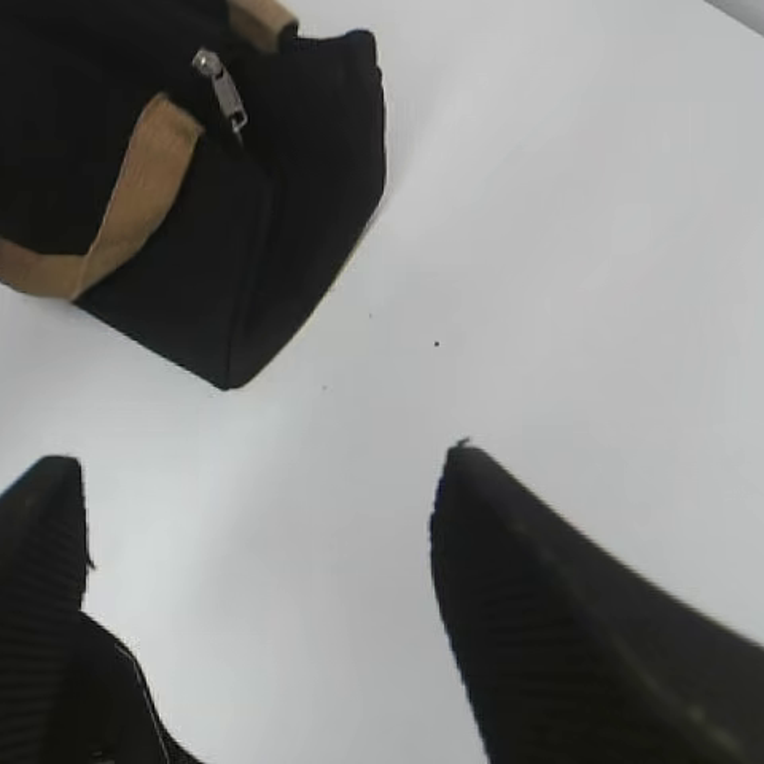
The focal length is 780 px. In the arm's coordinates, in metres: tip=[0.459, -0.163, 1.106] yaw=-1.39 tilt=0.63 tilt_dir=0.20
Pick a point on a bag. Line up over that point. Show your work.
Bag: pixel (163, 166)
Going straight down, the gripper lands at: (262, 513)
Error right in the image ≈ -0.038 m
Error up in the image ≈ 0.135 m
Image right, in the arm's axes = (cos(yaw), sin(yaw)) = (cos(-1.39), sin(-1.39)) = (0.180, -0.984)
Image up, in the arm's axes = (-sin(yaw), cos(yaw)) = (0.984, 0.180)
Move = error right × image right + error up × image up = -0.038 × (0.180, -0.984) + 0.135 × (0.984, 0.180) = (0.126, 0.062) m
Target = tip + move = (0.459, -0.163) + (0.126, 0.062) = (0.585, -0.101) m
Length of the move = √(0.126² + 0.062²) = 0.140 m
Lined up already (within 0.02 m)? 0.140 ≥ 0.02, so no
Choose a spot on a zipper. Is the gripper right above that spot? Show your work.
Zipper: pixel (209, 64)
Going straight down, the gripper lands at: (262, 513)
Error right in the image ≈ -0.018 m
Error up in the image ≈ 0.167 m
Image right, in the arm's axes = (cos(yaw), sin(yaw)) = (cos(-1.39), sin(-1.39)) = (0.180, -0.984)
Image up, in the arm's axes = (-sin(yaw), cos(yaw)) = (0.984, 0.180)
Move = error right × image right + error up × image up = -0.018 × (0.180, -0.984) + 0.167 × (0.984, 0.180) = (0.161, 0.048) m
Target = tip + move = (0.459, -0.163) + (0.161, 0.048) = (0.620, -0.115) m
Length of the move = √(0.161² + 0.048²) = 0.168 m
Lined up (within 0.02 m)? 0.168 ≥ 0.02, so no
